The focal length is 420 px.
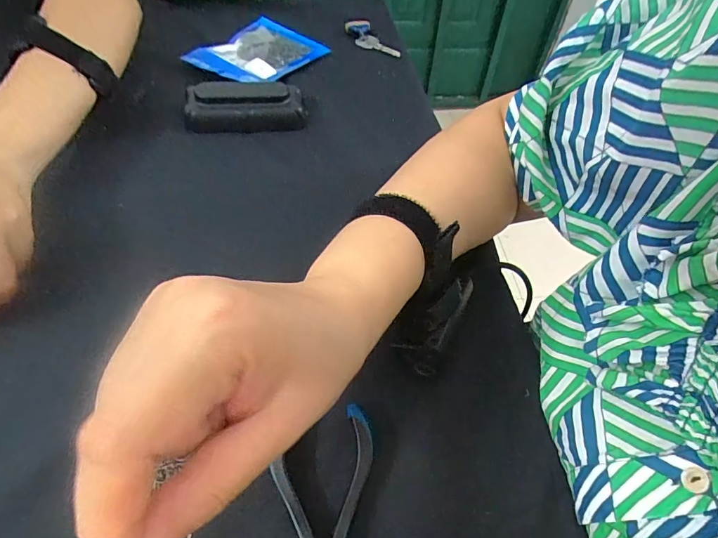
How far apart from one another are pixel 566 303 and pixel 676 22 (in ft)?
0.500

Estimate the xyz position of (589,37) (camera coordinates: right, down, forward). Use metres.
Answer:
(0.137, -0.135, 0.250)

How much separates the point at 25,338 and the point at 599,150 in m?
0.364

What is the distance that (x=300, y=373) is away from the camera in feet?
0.484

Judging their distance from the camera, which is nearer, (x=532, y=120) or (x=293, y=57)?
(x=532, y=120)

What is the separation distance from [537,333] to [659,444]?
0.129 metres

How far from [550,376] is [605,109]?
0.500 ft

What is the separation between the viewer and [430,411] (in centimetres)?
24.9

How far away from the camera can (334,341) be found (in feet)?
0.529

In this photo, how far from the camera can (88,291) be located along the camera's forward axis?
32.0 cm

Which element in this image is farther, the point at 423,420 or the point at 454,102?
the point at 454,102

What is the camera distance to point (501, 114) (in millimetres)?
307

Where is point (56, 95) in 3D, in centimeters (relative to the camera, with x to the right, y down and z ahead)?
(-22.8, -12.9, 34.9)

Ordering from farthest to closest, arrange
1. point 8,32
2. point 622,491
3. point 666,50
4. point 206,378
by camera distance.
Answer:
point 8,32 > point 666,50 > point 622,491 > point 206,378

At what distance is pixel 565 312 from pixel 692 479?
0.098 metres

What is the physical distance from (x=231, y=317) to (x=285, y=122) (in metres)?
0.330

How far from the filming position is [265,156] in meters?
0.414

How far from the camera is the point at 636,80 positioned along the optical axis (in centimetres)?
21.8

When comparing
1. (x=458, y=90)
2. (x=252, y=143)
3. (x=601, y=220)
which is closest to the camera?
(x=601, y=220)

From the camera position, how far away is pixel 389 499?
0.220 metres

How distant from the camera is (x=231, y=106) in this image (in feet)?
1.337

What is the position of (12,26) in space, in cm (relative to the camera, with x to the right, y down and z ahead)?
(-44.0, -30.6, 59.7)

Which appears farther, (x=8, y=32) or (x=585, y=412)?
(x=8, y=32)
